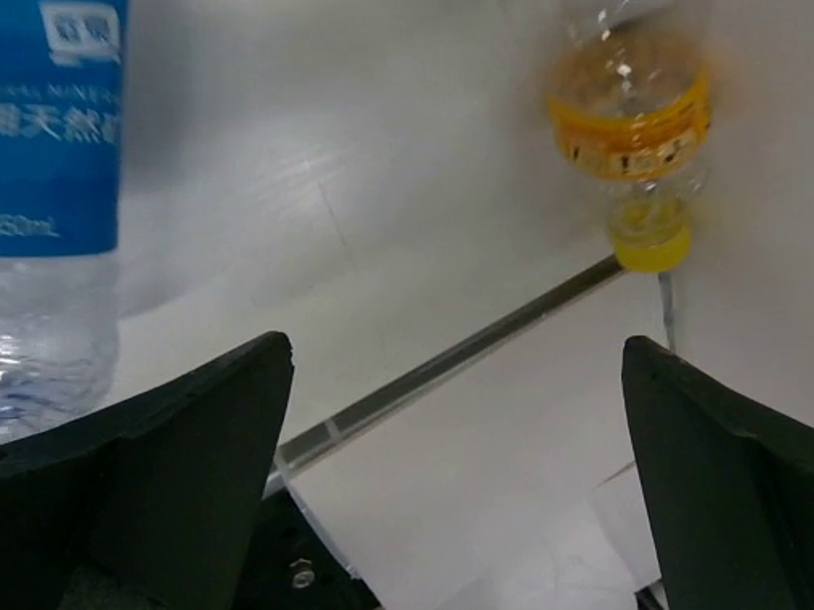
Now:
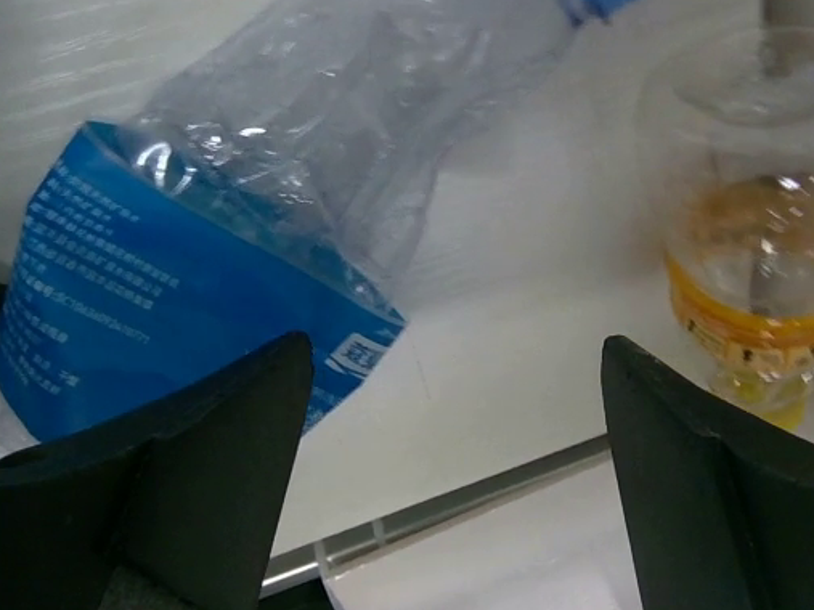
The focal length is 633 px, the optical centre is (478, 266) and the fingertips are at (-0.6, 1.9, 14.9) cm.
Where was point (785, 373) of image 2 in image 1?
[659, 177]
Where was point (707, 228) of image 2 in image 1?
[574, 69]
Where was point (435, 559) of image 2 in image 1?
[393, 451]
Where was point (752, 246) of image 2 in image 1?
[611, 72]
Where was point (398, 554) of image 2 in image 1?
[354, 447]
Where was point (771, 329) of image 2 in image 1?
[638, 130]
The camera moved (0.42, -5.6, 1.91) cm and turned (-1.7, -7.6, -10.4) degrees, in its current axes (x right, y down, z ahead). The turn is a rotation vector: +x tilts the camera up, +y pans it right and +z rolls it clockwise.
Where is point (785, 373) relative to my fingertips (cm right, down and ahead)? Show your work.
Same point in image 1: (659, 177)
Lens distortion: small
Corrected for the turn = (659, 177) rotated by (1.7, 7.6, 10.4) degrees = (770, 197)
Disparity in y = 197 - 373 = -176 px
Pixels from centre = 197 - 266 = -69 px
Depth = (focal length * move down - pixels from centre * move ahead) / disparity = (633 * (-5.6) - (-69) * 1.91) / (-176) = (-3544.8 - (-131.79)) / (-176) = -3413.01 / (-176) = 19.4 cm
Right of the camera = (x - centre x) * depth / focal length = (785 - 478) * 19.4 / 633 = 9.4 cm
Down from the camera = (y - centre y) * depth / focal length = (373 - 266) * 19.4 / 633 = 3.3 cm
From the fingertips = (right, down, depth) - fingertips = (9.4, 3.3, 19.4) - (-0.6, 1.9, 14.9) = (10.0, 1.4, 4.5) cm
Is that point where the fingertips would close? no
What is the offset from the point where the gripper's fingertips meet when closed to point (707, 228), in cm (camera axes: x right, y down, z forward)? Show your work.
Same point in image 1: (574, 69)
Lens distortion: small
Corrected for the turn = (574, 69) rotated by (1.7, 7.6, 10.4) degrees = (701, 71)
Disparity in y = 71 - 228 = -157 px
Pixels from centre = 71 - 266 = -195 px
Depth = (focal length * move down - pixels from centre * move ahead) / disparity = (633 * (-5.6) - (-195) * 1.91) / (-157) = (-3544.8 - (-372.45)) / (-157) = -3172.35 / (-157) = 20.2 cm
Right of the camera = (x - centre x) * depth / focal length = (707 - 478) * 20.2 / 633 = 7.3 cm
Down from the camera = (y - centre y) * depth / focal length = (228 - 266) * 20.2 / 633 = -1.2 cm
From the fingertips = (right, down, depth) - fingertips = (7.3, -1.2, 20.2) - (-0.6, 1.9, 14.9) = (7.9, -3.1, 5.3) cm
Is that point where the fingertips would close? no
